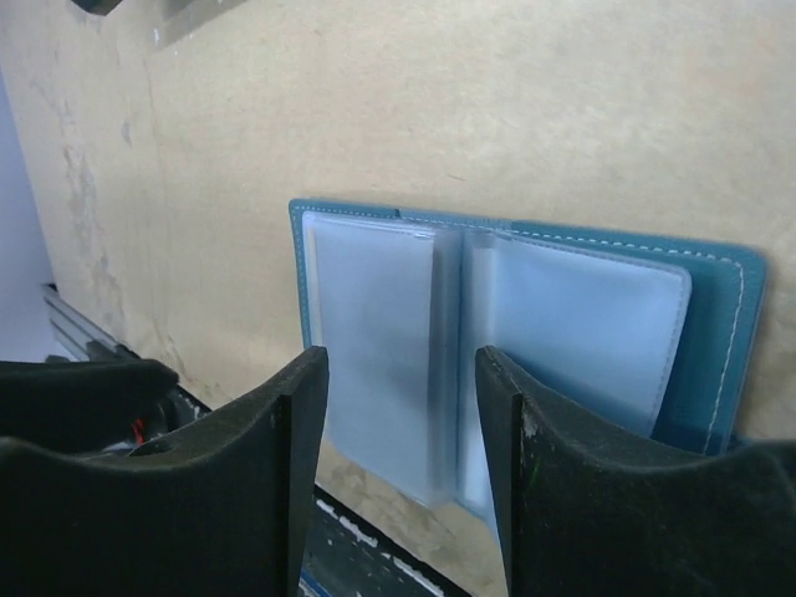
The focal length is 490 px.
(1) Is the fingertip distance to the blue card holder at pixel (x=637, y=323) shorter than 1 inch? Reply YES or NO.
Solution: NO.
